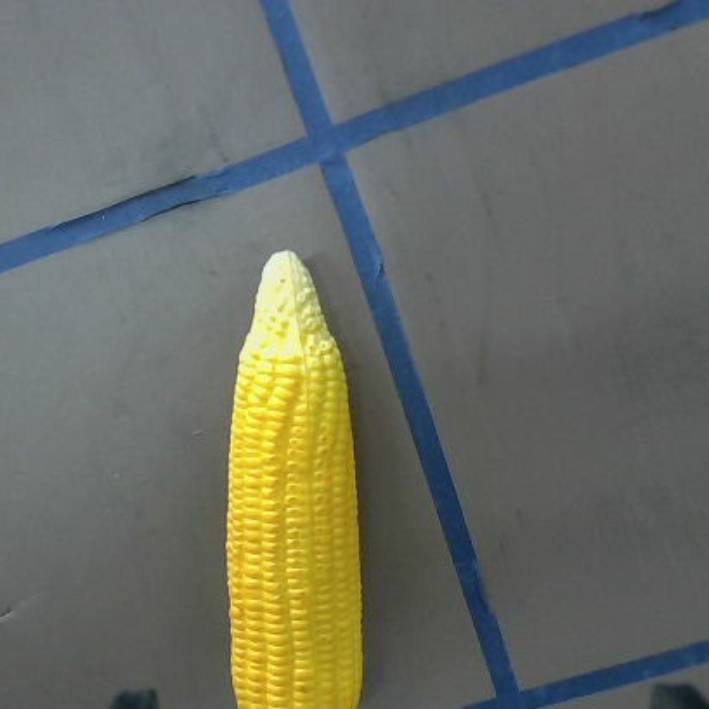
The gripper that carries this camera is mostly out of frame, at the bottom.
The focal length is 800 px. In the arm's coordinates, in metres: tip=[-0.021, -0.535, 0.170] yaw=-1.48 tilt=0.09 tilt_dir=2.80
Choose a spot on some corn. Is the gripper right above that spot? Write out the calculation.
Corn: pixel (293, 579)
Spot straight below the gripper: (382, 483)
Error right in the image ~ -0.032 m
Error up in the image ~ -0.022 m
Image right, in the arm's axes = (cos(yaw), sin(yaw)) = (cos(-1.48), sin(-1.48)) = (0.091, -0.996)
Image up, in the arm's axes = (-sin(yaw), cos(yaw)) = (0.996, 0.091)
Move = error right * image right + error up * image up = -0.032 * (0.091, -0.996) + (-0.022) * (0.996, 0.091) = (-0.025, 0.030) m
New position = tip + move = (-0.021, -0.535) + (-0.025, 0.030) = (-0.046, -0.505) m
Length of the move = sqrt((-0.025)**2 + 0.030**2) = 0.039 m
Lined up (within 0.02 m)? 0.039 >= 0.02, so no
